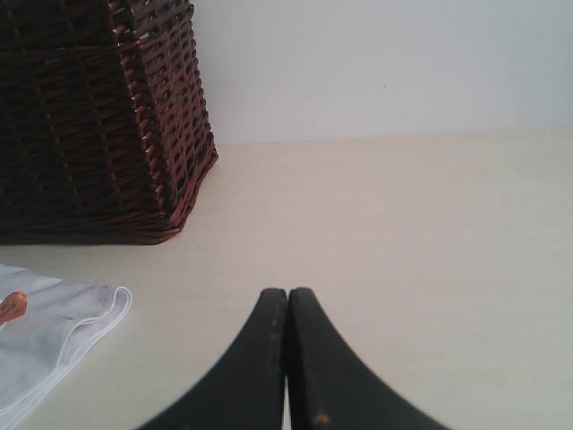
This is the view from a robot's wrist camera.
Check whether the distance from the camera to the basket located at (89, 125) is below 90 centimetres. yes
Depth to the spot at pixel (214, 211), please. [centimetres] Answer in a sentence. In camera coordinates, the spot at pixel (214, 211) has a depth of 51.6 centimetres.
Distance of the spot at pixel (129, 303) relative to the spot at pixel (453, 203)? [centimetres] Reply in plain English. Straight-line distance, the spot at pixel (453, 203) to the spot at pixel (129, 303): 35.3 centimetres.
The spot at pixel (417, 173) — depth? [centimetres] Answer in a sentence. The spot at pixel (417, 173) sits 56.1 centimetres from the camera.
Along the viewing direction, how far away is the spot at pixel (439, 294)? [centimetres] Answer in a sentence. The spot at pixel (439, 294) has a depth from the camera of 37.9 centimetres.
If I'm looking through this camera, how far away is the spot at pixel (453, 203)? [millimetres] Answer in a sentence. From the viewpoint of this photo, the spot at pixel (453, 203) is 496 millimetres away.
